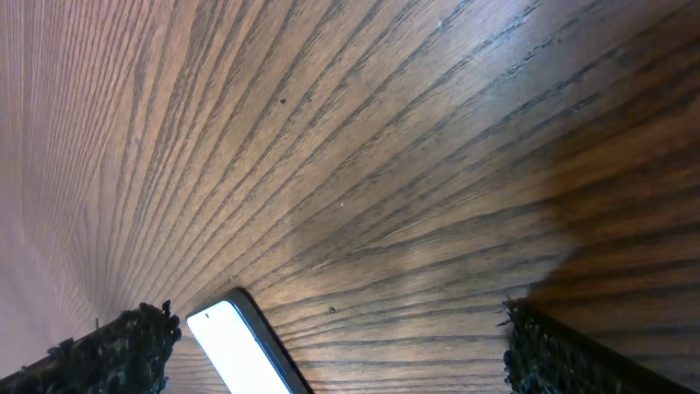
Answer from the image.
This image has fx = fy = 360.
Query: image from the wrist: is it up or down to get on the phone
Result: Shift down, then it points at the phone.
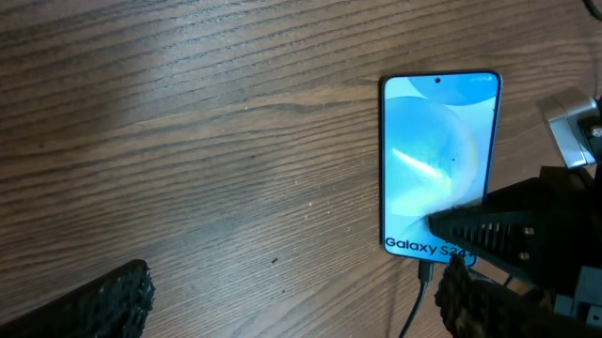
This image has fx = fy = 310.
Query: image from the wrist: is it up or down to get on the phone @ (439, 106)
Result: Shift up, then it points at the phone.
